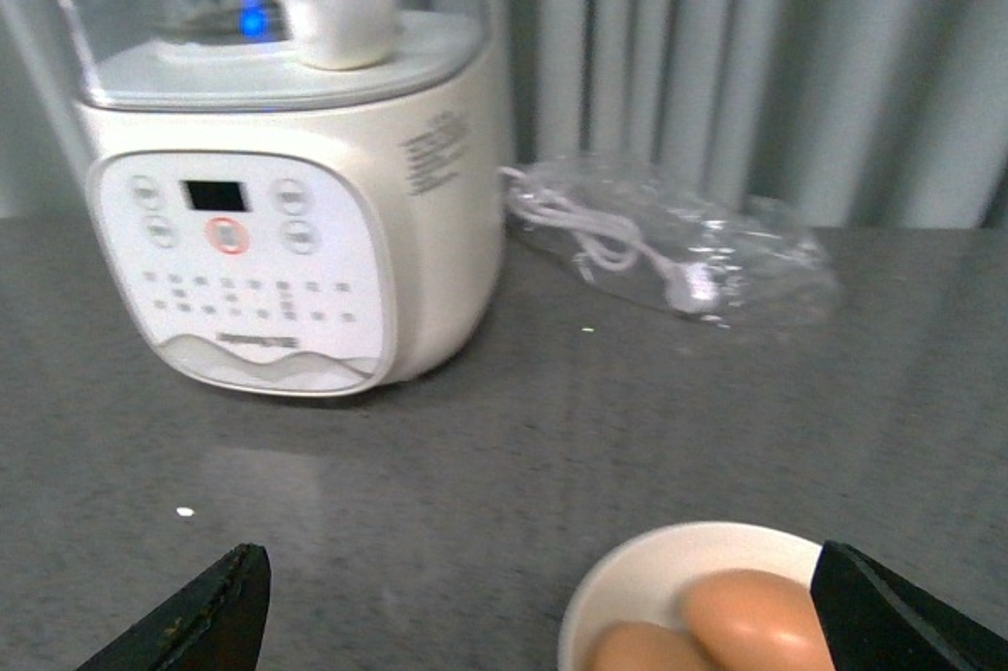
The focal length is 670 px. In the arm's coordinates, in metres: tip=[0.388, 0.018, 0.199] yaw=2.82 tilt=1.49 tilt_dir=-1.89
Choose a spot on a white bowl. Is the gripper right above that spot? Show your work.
White bowl: pixel (638, 582)
Going straight down, the gripper lands: below the image
Offset right in the image ≈ 0.041 m
Offset up in the image ≈ 0.091 m
Image right, in the arm's axes = (cos(yaw), sin(yaw)) = (cos(2.82), sin(2.82)) = (-0.949, 0.316)
Image up, in the arm's axes = (-sin(yaw), cos(yaw)) = (-0.316, -0.949)
Move = offset right · image right + offset up · image up = 0.041 · (-0.949, 0.316) + 0.091 · (-0.316, -0.949) = (-0.068, -0.073) m
Target = tip + move = (0.388, 0.018) + (-0.068, -0.073) = (0.320, -0.055) m
Length of the move = √((-0.068)² + (-0.073)²) = 0.100 m
Lined up (within 0.02 m)? 0.100 ≥ 0.02, so no
